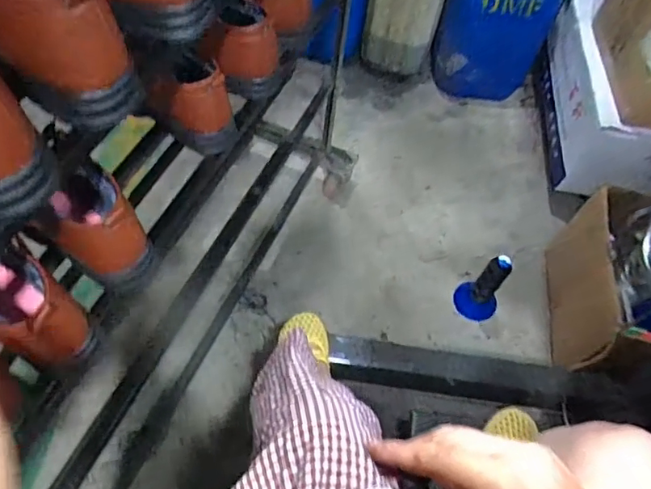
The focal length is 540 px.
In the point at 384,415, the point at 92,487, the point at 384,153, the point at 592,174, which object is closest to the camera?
the point at 92,487

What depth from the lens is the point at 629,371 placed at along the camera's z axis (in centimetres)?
116.1

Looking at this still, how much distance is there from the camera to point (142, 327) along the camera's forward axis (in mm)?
1222

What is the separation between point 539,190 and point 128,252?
1316 millimetres

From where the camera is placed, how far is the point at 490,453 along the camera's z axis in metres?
0.28

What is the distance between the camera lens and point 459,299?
53.41 inches

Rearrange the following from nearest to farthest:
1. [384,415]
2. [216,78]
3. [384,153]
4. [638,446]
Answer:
1. [638,446]
2. [216,78]
3. [384,415]
4. [384,153]

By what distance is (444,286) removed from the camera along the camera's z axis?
1.35 meters

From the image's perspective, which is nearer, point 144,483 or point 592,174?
point 144,483

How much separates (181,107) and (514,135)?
1.24 meters

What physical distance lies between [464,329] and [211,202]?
0.71 m

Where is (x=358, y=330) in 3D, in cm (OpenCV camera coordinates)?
(7.4, 19.6, 123.3)

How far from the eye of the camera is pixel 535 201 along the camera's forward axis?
1598 mm

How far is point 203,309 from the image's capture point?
1276mm

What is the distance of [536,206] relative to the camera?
1.59m

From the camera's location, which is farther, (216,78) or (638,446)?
(216,78)

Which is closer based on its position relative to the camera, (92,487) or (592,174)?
(92,487)

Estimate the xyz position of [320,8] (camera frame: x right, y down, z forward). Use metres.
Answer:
(-0.011, -0.458, 1.058)

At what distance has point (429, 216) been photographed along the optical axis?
1.50m

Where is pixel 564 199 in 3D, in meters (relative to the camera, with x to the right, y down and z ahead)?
(0.644, -0.122, 1.495)

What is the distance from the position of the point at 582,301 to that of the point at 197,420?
0.86 metres

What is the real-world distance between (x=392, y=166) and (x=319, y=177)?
0.21 m

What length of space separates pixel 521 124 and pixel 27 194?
157.5 cm
